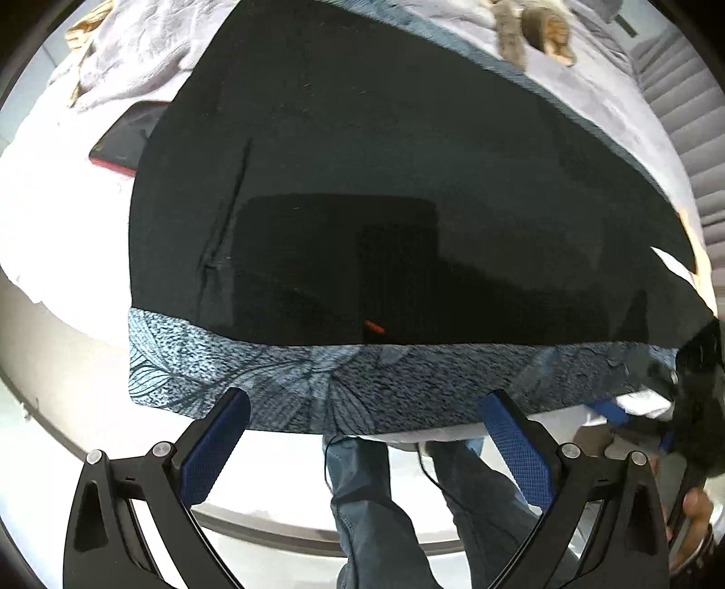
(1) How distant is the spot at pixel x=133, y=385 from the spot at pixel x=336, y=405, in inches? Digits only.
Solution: 4.2
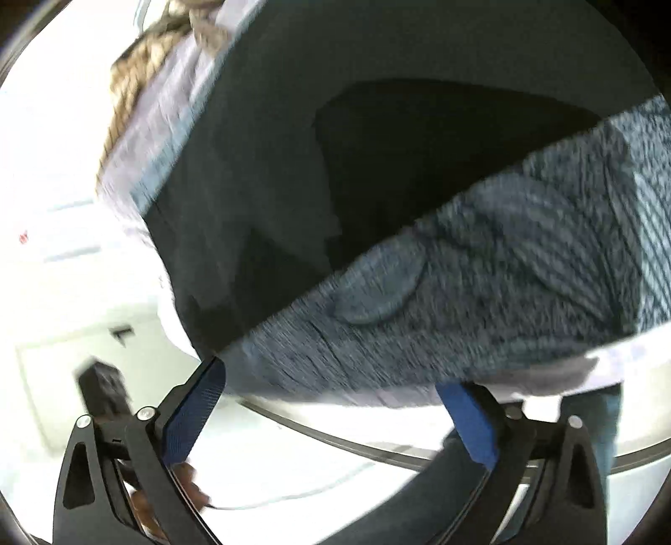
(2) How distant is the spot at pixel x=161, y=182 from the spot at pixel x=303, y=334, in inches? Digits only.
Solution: 13.4
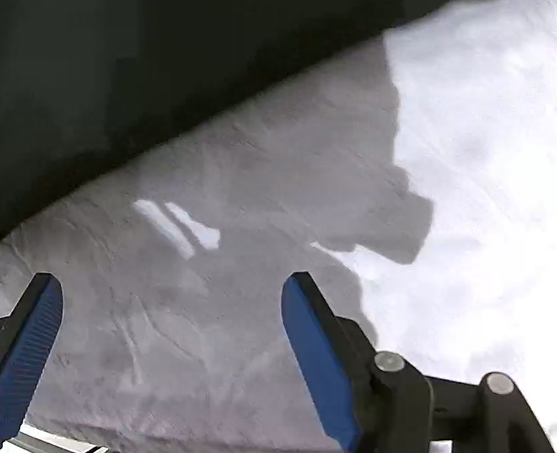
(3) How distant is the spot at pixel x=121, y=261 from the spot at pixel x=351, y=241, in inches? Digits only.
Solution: 4.0
